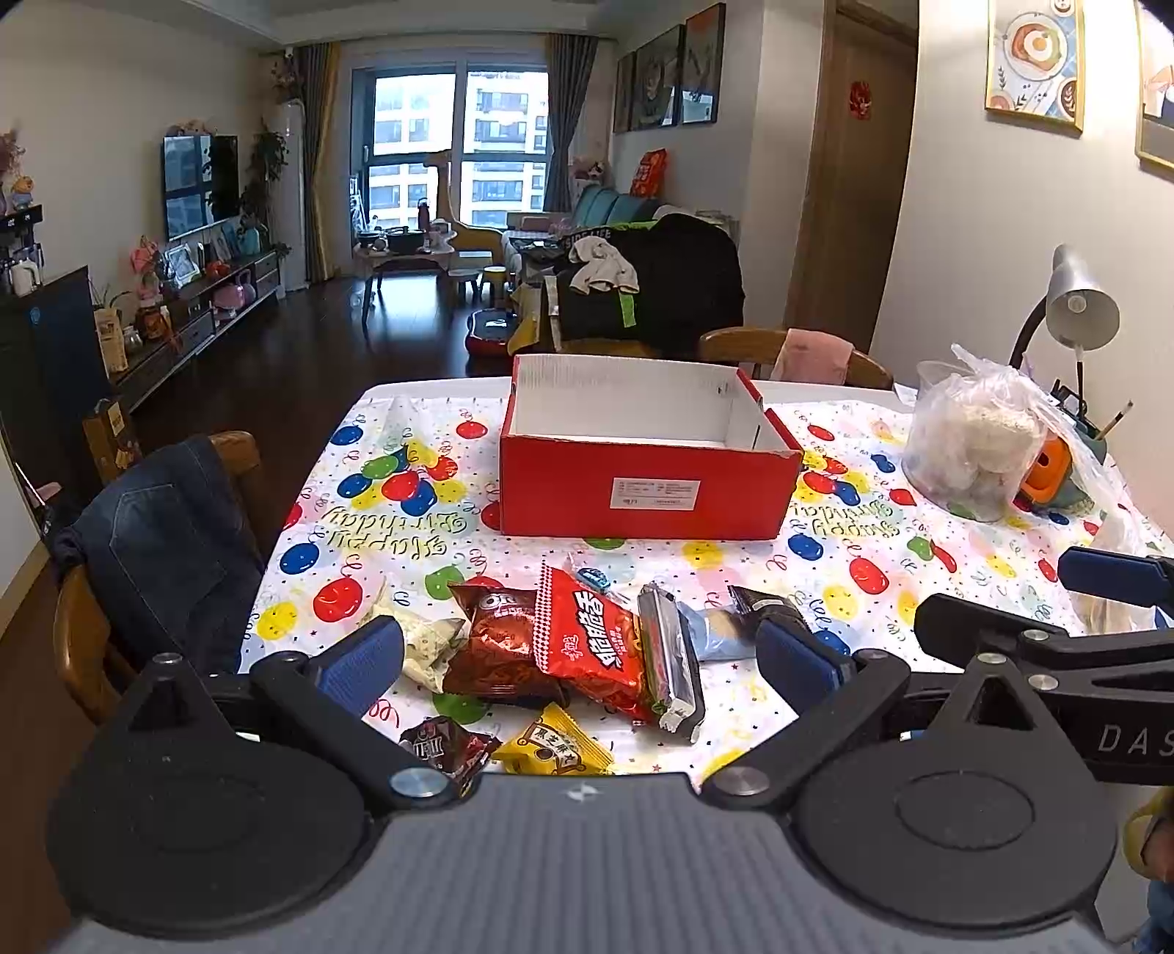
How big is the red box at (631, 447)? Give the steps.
Physical size ≈ 27.6 cm
Opposite edges: (500, 444), (802, 451)
Apparent size = √((802 - 500)² + (451 - 444)²) = 302 px
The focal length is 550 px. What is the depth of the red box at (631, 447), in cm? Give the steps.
Distance from the camera = focal length · physical size / apparent size = 550 · 27.6 / 302 = 50.3 cm
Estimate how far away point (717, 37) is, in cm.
198.5
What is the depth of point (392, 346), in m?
3.033
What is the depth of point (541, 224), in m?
4.181
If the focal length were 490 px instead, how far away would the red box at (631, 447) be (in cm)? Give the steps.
Distance from the camera = focal length · physical size / apparent size = 490 · 27.6 / 302 = 44.8 cm
